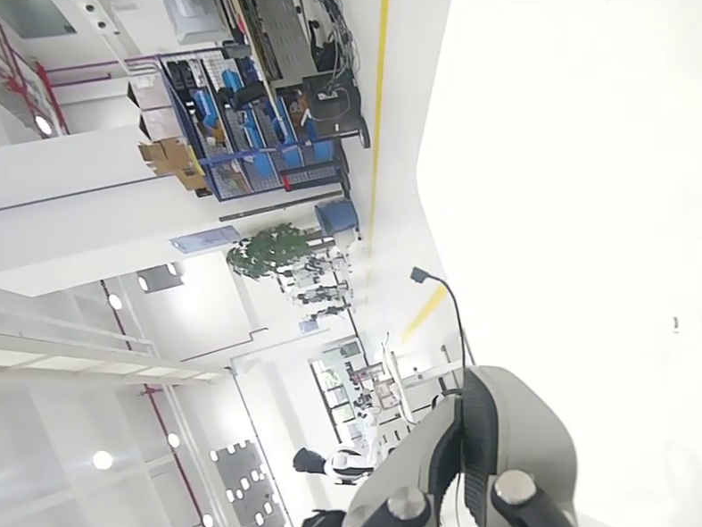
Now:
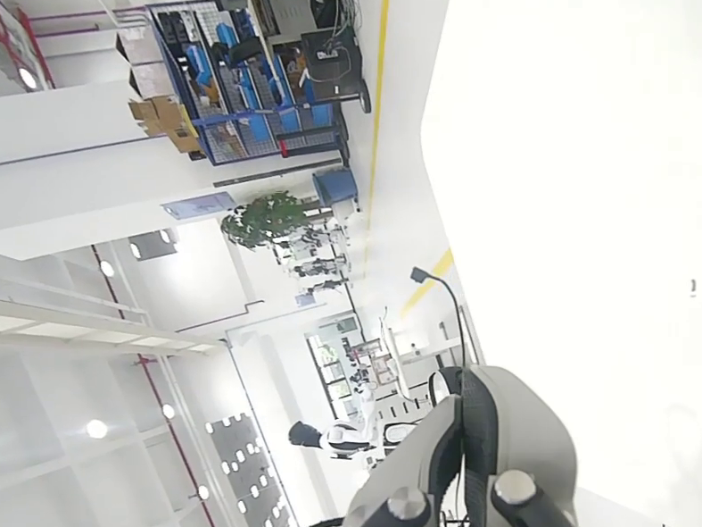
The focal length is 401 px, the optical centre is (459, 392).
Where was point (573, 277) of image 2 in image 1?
[565, 311]
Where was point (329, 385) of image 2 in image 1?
[333, 409]
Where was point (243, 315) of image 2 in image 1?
[247, 343]
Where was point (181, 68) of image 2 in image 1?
[189, 111]
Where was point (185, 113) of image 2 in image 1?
[193, 153]
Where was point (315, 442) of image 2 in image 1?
[319, 468]
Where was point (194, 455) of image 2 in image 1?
[198, 483]
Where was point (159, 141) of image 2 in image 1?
[167, 180]
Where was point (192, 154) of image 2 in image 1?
[198, 191]
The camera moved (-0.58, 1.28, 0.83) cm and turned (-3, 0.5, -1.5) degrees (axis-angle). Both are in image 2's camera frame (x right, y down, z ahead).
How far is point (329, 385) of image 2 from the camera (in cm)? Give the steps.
Same point in image 1: (333, 409)
Lens distortion: small
With the camera's turn undone = (333, 409) rotated by (3, -0.5, 1.5) degrees = (329, 385)
Disparity in x = 329 - 329 = 0 px, too small to triangulate
Depth by eye ~ 672.1 cm
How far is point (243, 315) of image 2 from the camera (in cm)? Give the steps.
Same point in image 1: (247, 343)
Lens distortion: small
With the camera's turn undone = (247, 343) rotated by (3, -0.5, 1.5) degrees = (242, 316)
Disparity in x = 242 - 243 = -1 px, too small to triangulate
Depth by eye ~ 658.9 cm
